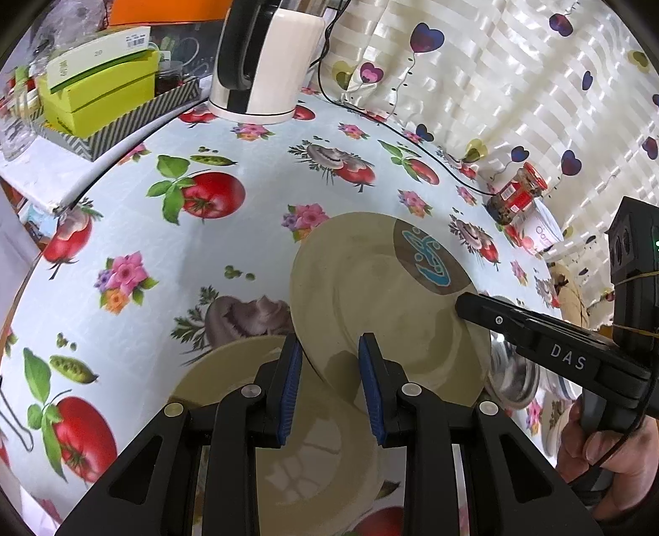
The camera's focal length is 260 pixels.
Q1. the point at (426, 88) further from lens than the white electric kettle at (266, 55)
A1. Yes

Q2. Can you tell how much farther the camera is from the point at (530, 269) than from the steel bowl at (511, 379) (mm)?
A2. 178

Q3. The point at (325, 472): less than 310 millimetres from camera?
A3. Yes

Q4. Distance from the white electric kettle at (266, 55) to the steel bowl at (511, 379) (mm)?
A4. 493

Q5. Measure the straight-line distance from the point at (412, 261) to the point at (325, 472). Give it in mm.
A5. 162

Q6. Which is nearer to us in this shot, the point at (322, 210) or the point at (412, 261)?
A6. point at (412, 261)

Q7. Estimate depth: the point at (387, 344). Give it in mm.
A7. 138

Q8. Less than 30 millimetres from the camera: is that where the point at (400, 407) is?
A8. No

